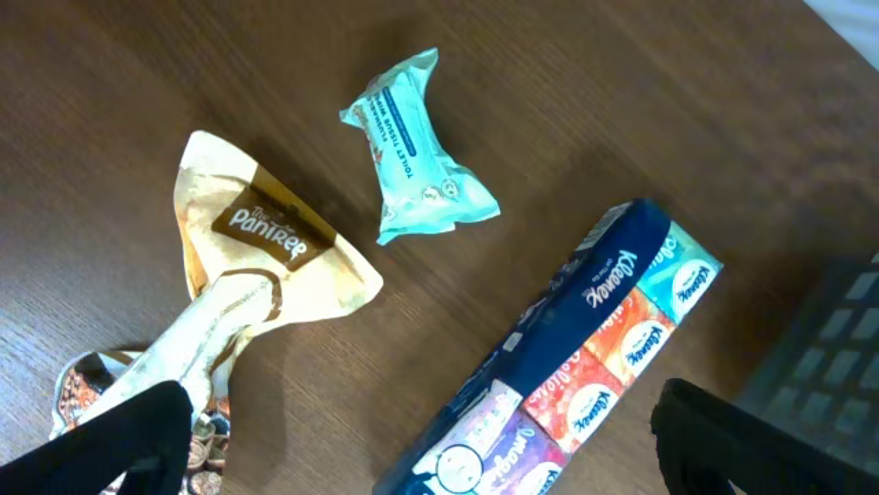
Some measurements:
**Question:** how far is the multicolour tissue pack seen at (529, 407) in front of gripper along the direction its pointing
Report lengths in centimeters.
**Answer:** 12.6

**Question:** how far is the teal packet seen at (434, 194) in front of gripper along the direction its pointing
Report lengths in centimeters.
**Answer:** 19.9

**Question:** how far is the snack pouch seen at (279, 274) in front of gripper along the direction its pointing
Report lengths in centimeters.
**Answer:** 16.5

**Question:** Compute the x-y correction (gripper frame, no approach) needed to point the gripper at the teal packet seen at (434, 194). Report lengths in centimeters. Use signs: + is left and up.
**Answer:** 0.3, -2.2

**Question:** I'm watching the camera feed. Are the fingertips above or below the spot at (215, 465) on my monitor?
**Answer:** Above.

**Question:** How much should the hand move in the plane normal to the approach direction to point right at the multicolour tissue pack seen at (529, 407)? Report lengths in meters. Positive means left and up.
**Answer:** -0.054, -0.130

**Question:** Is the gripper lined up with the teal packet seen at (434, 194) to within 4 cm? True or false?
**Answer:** True.

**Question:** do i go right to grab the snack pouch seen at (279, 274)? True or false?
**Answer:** False.

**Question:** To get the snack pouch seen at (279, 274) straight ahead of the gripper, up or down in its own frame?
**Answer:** down

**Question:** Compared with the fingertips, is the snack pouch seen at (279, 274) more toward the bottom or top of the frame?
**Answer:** Top.

